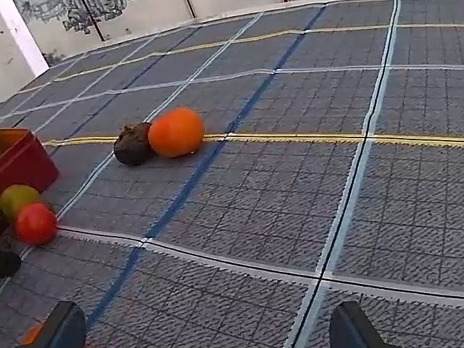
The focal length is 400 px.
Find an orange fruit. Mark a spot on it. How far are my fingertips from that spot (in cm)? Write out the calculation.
Where the fingertips would meet: pixel (209, 311), depth: about 12.9 cm
Orange fruit: pixel (175, 133), depth: about 27.2 cm
Forward = object depth - fingertip depth = 27.2 - 12.9 = 14.3 cm
Right of the fingertips: about -2.3 cm
Down from the fingertips: about -8.5 cm
Distance = sqrt(forward^2 + right^2 + down^2) = sqrt(14.3^2 + (-2.3)^2 + (-8.5)^2) = 16.8 cm
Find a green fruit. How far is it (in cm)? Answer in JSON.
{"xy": [15, 196], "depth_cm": 28.2}
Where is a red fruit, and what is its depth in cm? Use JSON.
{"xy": [36, 222], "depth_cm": 25.8}
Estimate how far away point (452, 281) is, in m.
0.140
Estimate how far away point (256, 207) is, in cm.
21.9
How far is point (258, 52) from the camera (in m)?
0.406
